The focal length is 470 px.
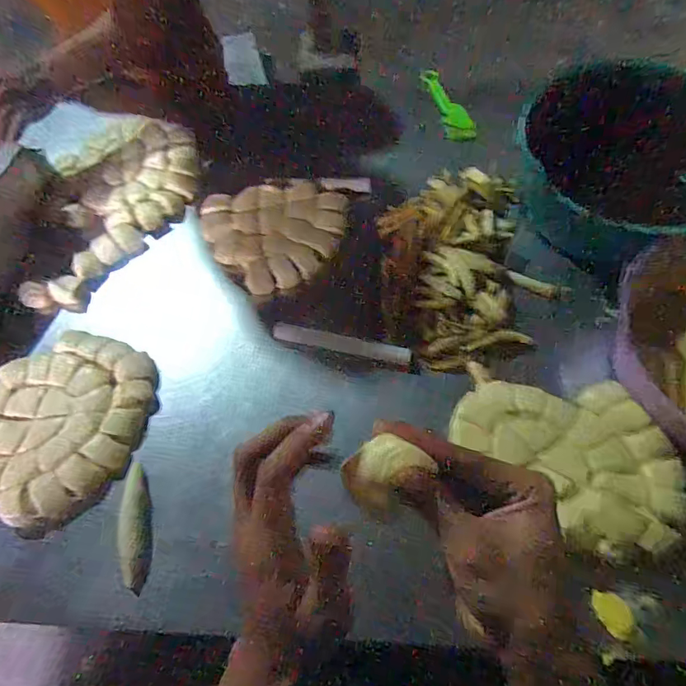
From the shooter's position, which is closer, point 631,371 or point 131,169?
point 631,371

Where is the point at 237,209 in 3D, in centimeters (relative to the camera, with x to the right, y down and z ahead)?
(-16.2, -20.5, 71.2)

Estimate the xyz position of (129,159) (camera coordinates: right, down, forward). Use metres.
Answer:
(-0.349, -0.300, 0.762)

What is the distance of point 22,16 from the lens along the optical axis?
0.690 m

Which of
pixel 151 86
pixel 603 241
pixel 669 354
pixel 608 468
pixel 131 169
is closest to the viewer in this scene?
pixel 608 468

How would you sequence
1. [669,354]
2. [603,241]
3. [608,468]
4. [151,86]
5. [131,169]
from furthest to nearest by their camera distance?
[151,86] > [131,169] > [603,241] > [669,354] > [608,468]

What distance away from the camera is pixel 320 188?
741 millimetres

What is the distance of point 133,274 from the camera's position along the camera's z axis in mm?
721

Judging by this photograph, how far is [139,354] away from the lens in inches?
24.44

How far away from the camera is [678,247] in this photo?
59.7cm

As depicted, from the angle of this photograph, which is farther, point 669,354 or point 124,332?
point 124,332

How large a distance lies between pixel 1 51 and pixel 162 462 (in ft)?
2.089

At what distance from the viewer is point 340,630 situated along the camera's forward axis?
25.5cm

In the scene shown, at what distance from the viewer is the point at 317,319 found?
2.163ft

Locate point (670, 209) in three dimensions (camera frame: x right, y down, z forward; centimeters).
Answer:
(42.8, -17.4, 60.8)

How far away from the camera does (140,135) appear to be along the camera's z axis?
82.7cm

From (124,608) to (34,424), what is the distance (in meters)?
0.252

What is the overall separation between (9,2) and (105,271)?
41.0cm

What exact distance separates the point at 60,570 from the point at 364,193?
2.117 ft

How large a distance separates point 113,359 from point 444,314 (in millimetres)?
448

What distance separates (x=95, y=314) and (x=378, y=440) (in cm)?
59.0

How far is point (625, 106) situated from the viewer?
0.642m

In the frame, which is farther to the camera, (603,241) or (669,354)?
(603,241)
